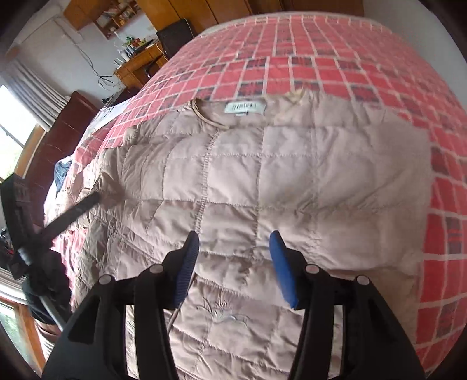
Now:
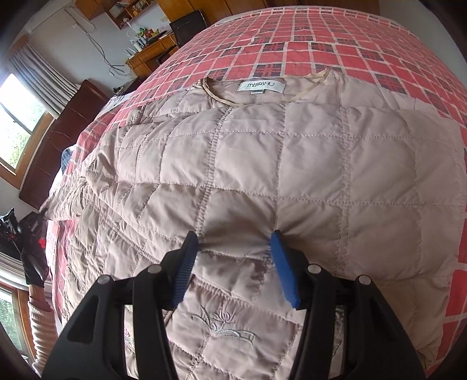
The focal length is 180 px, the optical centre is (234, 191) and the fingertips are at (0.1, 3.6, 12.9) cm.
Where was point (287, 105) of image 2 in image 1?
[265, 128]
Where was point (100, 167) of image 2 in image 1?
[105, 185]
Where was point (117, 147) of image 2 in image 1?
[119, 167]
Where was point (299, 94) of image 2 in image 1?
[277, 115]
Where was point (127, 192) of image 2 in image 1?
[134, 208]
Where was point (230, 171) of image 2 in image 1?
[220, 188]
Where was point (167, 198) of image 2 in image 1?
[170, 211]
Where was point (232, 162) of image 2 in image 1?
[221, 181]
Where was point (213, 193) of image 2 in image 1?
[207, 206]
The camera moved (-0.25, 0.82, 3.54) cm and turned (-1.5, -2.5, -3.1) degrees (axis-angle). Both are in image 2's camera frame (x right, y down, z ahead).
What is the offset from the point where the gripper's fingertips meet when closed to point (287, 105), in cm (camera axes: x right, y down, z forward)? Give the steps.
In image 1: (265, 128)
Lens distortion: too large to triangulate
Estimated depth ~ 14.4 cm
Right of the camera ~ 4.8 cm
Down from the camera ~ -7.8 cm
Offset = (right, down, depth) - fingertips = (4.8, -7.8, 14.4) - (0.1, 3.6, 12.9) = (4.7, -11.4, 1.5) cm
Between the fingers? no
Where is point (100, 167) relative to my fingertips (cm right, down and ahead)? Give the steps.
In image 1: (105, 185)
Lens distortion: too large to triangulate
Estimated depth ~ 22.5 cm
Right of the camera ~ -21.2 cm
Down from the camera ~ -3.8 cm
Offset = (right, down, depth) - fingertips = (-21.2, -3.8, 22.5) - (0.1, 3.6, 12.9) = (-21.3, -7.4, 9.6) cm
Between the fingers? no
